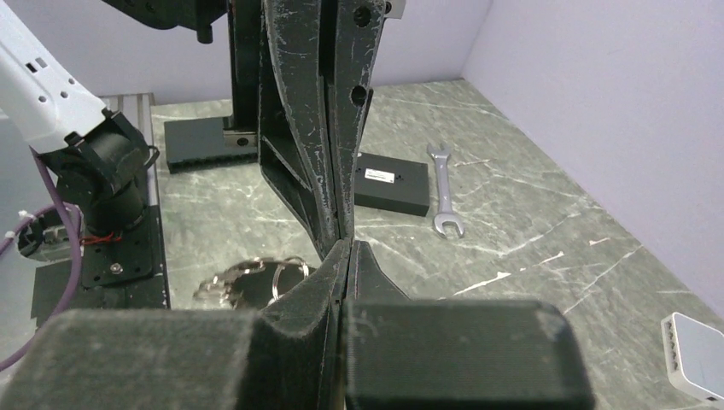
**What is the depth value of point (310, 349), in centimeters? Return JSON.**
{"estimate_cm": 4.8}

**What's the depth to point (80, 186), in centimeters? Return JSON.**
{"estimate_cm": 37.4}

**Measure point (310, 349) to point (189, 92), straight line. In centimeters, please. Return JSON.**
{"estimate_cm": 77.0}

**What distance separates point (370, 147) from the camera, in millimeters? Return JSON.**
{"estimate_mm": 675}

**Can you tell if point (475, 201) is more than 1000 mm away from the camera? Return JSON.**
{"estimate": false}

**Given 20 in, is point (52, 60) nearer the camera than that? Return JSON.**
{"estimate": true}

